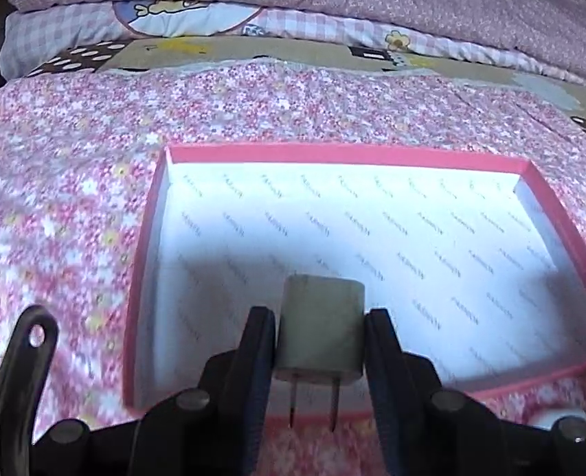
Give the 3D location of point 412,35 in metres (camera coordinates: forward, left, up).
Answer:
(0.719, -0.228, 0.388)

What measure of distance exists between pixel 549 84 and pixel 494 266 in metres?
0.729

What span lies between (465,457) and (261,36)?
75.4 centimetres

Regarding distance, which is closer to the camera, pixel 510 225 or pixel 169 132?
pixel 510 225

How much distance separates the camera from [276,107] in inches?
16.33

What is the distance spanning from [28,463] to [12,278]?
17.4 centimetres

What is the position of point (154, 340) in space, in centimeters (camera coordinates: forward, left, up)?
(20.5, 7.1, -5.3)

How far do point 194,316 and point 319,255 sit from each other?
0.083 metres

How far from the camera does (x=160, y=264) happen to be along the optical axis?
0.236 metres

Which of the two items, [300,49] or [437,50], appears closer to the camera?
[300,49]

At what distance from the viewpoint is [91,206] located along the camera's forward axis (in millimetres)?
262

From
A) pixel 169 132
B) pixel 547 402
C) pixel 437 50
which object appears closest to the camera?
pixel 547 402

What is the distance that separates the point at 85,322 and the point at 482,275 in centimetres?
24.2

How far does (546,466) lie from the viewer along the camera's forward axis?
2.48 inches

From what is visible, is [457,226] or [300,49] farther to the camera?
[300,49]

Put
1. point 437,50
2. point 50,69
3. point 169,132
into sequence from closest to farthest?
point 169,132, point 50,69, point 437,50

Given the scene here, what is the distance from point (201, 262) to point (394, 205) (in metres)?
0.138

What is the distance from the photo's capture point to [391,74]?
21.85 inches

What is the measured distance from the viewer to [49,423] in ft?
0.501

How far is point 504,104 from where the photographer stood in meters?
0.540

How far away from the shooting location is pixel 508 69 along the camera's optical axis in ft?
2.546

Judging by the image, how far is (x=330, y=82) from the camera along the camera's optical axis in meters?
0.470

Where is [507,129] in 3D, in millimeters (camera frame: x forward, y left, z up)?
(467, -269, 134)
